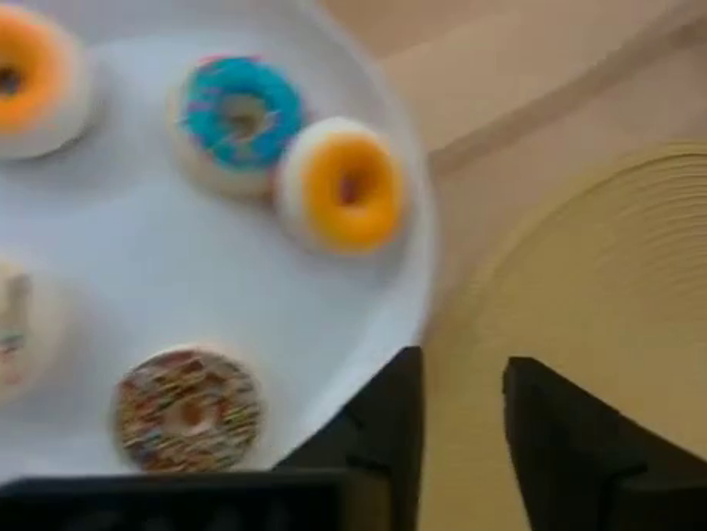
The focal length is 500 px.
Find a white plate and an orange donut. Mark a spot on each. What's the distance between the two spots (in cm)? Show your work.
White plate: pixel (177, 264), depth ≈ 18.3 cm
Orange donut: pixel (343, 199), depth ≈ 18.1 cm
Gap across the image ≈ 6.5 cm
Depth gap = 18.3 − 18.1 = 0.2 cm
Distance = √(gap across the image² + depth gap²) = √(6.5² + 0.2²) = 6.5 cm
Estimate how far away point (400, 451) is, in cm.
6.3
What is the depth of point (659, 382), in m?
0.251
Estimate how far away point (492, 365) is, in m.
0.223
